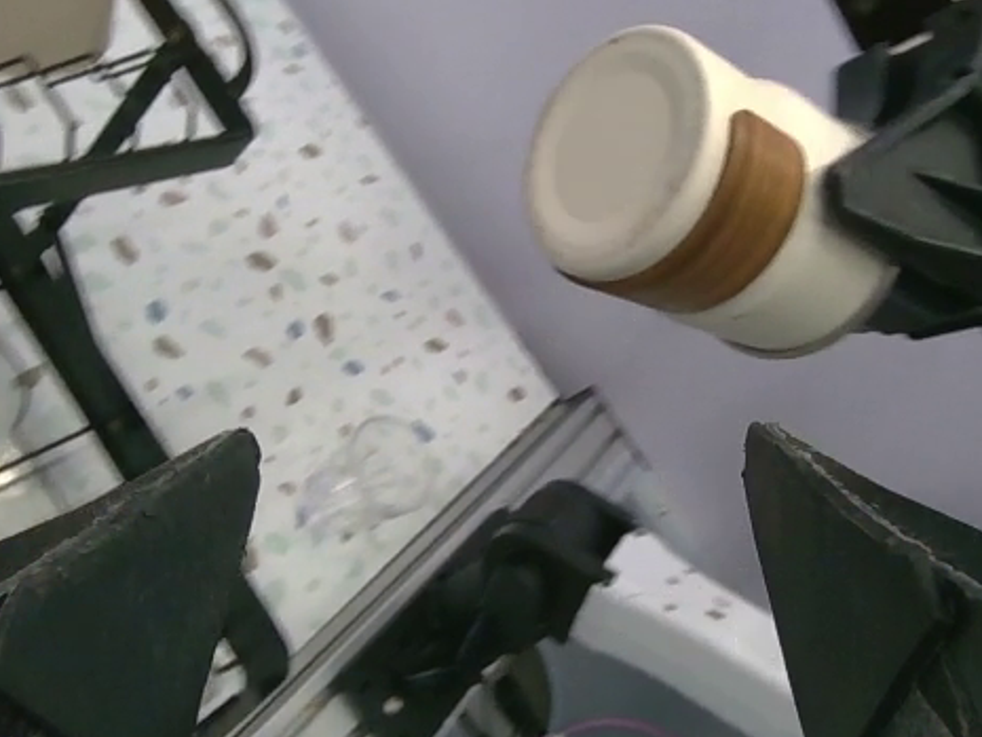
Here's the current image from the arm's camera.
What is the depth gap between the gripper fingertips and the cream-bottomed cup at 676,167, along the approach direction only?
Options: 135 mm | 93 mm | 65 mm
65 mm
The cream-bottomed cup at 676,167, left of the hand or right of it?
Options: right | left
right
